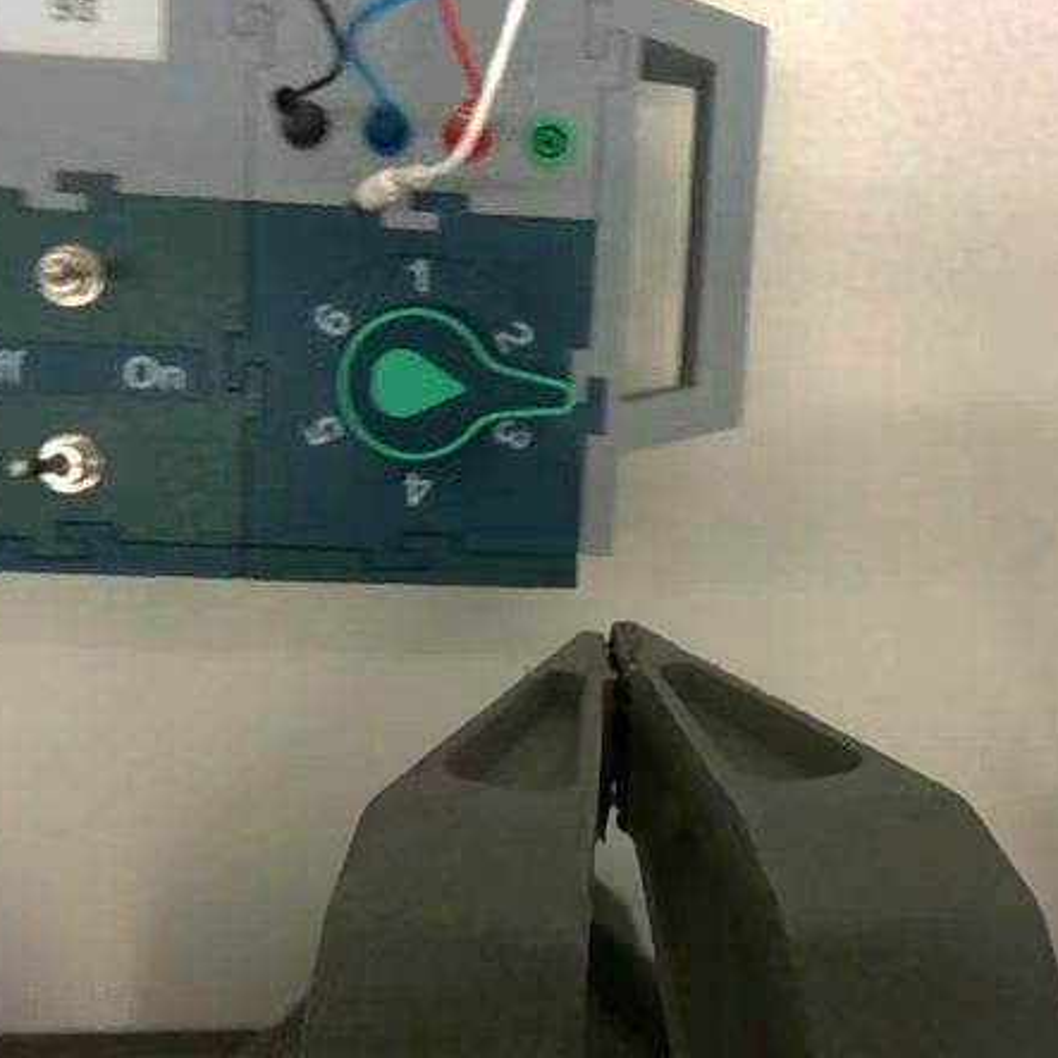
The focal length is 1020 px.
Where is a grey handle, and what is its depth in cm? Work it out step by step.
Position in the image: (700, 44)
Edge pixels: (677, 437), (704, 5)
Size in the image = √((704 − 677)² + (437 − 5)²) = 433 px
True size ≈ 12.5 cm
Distance from the camera = focal length × true size ÷ size in the image = 1020 × 12.5 ÷ 433 = 29.4 cm
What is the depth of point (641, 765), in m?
0.121
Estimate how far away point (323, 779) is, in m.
0.400
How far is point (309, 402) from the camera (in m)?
0.295
